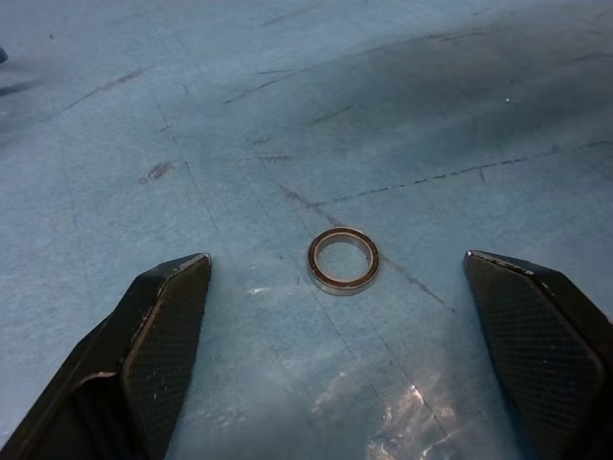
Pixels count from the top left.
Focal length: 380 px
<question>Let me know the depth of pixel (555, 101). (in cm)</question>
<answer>I'd say 15.5 centimeters.</answer>
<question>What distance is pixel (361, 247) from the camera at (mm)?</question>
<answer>111 millimeters from the camera.</answer>
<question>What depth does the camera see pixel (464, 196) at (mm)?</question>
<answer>Pixel (464, 196) sits about 123 millimeters away.</answer>
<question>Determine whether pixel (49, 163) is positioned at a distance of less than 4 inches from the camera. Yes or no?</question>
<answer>no</answer>
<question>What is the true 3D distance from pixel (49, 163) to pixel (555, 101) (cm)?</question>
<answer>roughly 20.3 centimeters</answer>
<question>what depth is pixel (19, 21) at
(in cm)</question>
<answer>Pixel (19, 21) sits about 20.7 centimeters away.</answer>
